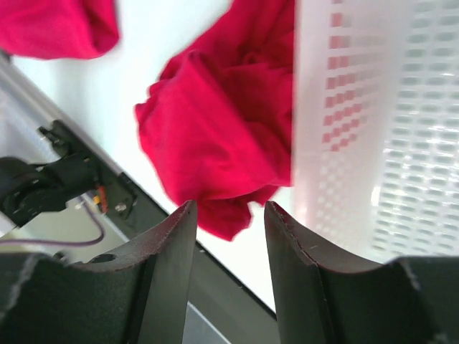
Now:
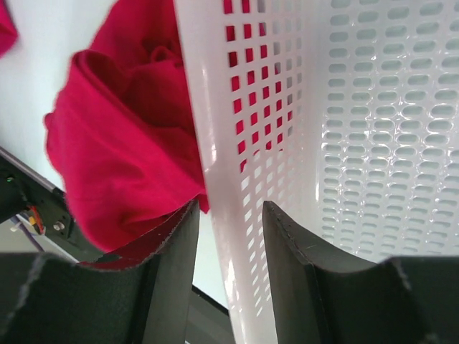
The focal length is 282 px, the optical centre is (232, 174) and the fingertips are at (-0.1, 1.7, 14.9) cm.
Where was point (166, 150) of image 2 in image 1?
[252, 138]
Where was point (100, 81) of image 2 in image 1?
[209, 75]
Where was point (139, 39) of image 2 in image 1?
[236, 45]
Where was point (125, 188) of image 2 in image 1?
[212, 167]
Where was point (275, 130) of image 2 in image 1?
[351, 129]
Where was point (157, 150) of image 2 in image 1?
[247, 138]
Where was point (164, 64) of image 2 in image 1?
[257, 66]
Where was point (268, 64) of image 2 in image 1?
[353, 72]
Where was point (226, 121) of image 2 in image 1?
[318, 114]
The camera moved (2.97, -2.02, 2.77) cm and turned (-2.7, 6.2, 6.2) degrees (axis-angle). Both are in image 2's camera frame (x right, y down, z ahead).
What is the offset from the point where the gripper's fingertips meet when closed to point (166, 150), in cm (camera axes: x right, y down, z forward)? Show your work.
In image 1: (252, 138)
Lens distortion: small
Corrected for the turn = (252, 138) rotated by (2.7, -6.2, -6.2) degrees = (217, 124)
Shift in x = 217 − 166 = 51 px
Pixels from centre = 217 − 232 = -15 px
Depth = (focal length × move right − pixels from centre × move ahead) / shift = (282 × 2.97 − (-15) × 2.77) / 51 = (837.54 − (-41.55)) / 51 = 879.09 / 51 = 17.2 cm
Right of the camera = (x − centre x) × depth / focal length = (166 − 232) × 17.2 / 282 = -4.0 cm
Down from the camera = (y − centre y) × depth / focal length = (150 − 174) × 17.2 / 282 = -1.5 cm
Offset = (right, down, depth) − fingertips = (-4.0, -1.5, 17.2) − (-0.1, 1.7, 14.9) = (-3.9, -3.2, 2.3) cm
Between the fingers? no
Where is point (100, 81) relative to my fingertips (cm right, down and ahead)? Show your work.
In image 1: (209, 75)
Lens distortion: small
Corrected for the turn = (209, 75) rotated by (2.7, -6.2, -6.2) degrees = (165, 63)
Shift in x = 165 − 100 = 65 px
Pixels from centre = 165 − 232 = -67 px
Depth = (focal length × move right − pixels from centre × move ahead) / shift = (282 × 2.97 − (-67) × 2.77) / 65 = (837.54 − (-185.59)) / 65 = 1023.13 / 65 = 15.7 cm
Right of the camera ≈ -7.5 cm
Down from the camera ≈ -5.2 cm
Offset = (right, down, depth) − fingertips = (-7.5, -5.2, 15.7) − (-0.1, 1.7, 14.9) = (-7.4, -6.9, 0.8) cm
Between the fingers? no
